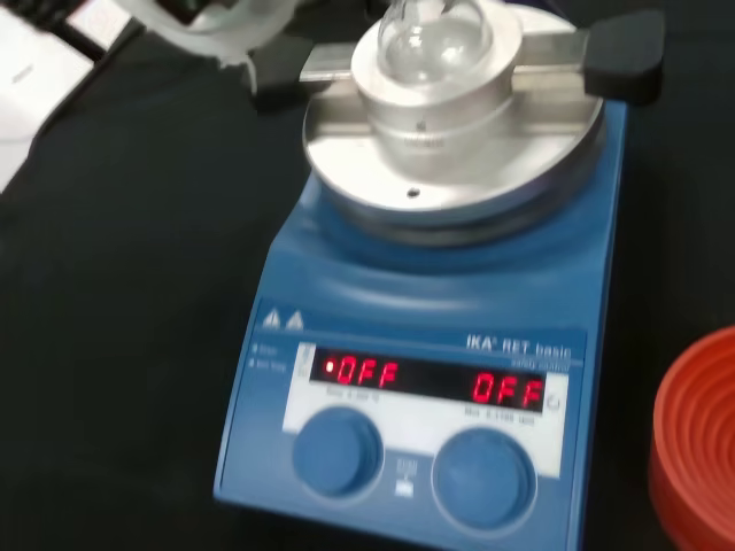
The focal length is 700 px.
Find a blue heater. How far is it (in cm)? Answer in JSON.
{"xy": [411, 404], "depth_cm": 29.8}
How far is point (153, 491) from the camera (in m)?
0.35
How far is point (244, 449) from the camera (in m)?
0.32
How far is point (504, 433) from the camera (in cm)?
28.1
